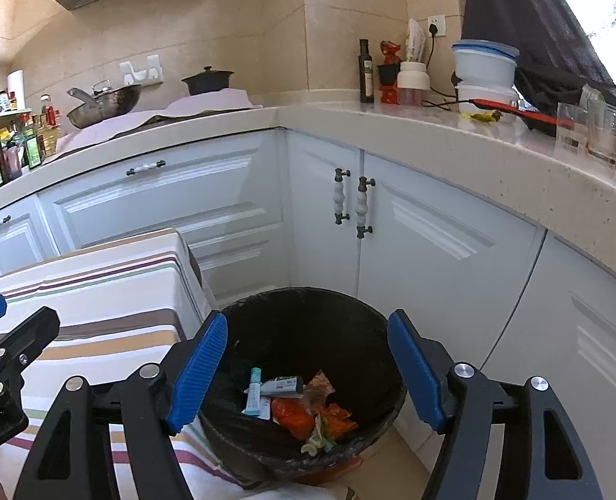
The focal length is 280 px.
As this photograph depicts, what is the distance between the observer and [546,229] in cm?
20.2

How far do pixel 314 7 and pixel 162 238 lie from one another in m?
0.848

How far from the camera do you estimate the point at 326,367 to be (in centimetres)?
43.7

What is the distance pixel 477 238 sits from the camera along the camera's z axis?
29.5 cm

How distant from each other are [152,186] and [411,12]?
1.129 meters

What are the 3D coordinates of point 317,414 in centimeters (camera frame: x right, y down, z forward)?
(1.5, 26.2, 39.2)

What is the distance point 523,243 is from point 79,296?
584mm

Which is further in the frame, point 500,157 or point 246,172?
point 246,172

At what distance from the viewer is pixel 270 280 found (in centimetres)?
103.8

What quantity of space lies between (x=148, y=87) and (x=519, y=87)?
4.579ft

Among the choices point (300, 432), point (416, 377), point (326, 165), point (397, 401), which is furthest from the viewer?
point (326, 165)

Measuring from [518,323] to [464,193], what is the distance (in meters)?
0.170

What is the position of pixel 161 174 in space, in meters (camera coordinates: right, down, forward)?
(-0.413, -0.211, 0.698)

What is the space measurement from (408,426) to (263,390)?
15.43 inches

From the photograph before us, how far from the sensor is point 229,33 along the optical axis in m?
0.976

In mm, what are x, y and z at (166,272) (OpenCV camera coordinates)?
(-203, 32, 366)

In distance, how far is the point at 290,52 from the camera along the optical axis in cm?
84.4

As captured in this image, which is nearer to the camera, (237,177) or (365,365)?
(365,365)

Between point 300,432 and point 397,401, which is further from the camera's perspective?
point 300,432

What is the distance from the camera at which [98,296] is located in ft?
1.043

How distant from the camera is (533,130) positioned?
16.94 inches

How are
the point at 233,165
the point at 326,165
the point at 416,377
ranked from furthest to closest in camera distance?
the point at 233,165, the point at 326,165, the point at 416,377

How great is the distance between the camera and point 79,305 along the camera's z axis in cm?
29.9
